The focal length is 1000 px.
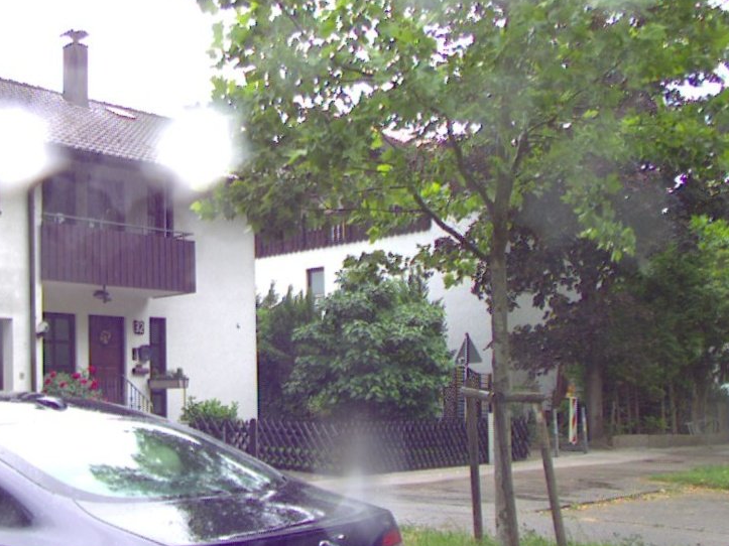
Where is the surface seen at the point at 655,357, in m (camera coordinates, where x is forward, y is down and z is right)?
(25.22, 1.96, 6.53)

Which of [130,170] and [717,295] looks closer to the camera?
[130,170]

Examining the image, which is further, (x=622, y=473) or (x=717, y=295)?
(x=717, y=295)

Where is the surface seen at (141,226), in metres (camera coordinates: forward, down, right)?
(20.43, -0.97, -4.60)

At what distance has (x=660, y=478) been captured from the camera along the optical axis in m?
17.1

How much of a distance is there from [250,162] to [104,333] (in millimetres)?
11509

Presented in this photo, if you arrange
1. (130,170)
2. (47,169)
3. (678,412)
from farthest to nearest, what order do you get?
1. (678,412)
2. (130,170)
3. (47,169)

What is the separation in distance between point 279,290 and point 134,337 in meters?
12.4

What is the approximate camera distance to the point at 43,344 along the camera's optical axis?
1669 centimetres

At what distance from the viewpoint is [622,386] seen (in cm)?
2667

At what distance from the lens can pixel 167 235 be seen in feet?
62.9

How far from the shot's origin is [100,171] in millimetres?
19713

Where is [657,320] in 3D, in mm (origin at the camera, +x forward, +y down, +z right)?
(26934, 1210, 7003)

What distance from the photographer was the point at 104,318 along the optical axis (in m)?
19.6

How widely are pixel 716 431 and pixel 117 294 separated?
1771 cm

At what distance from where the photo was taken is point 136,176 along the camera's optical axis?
2042 cm

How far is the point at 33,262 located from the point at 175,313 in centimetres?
481

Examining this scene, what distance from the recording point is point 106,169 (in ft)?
65.1

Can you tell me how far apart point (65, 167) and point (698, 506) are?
12.3 m

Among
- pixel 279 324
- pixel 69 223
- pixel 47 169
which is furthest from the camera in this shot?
pixel 279 324

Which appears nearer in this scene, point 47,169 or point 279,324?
point 47,169

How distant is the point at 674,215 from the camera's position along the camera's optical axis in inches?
932

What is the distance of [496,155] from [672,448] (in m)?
18.5
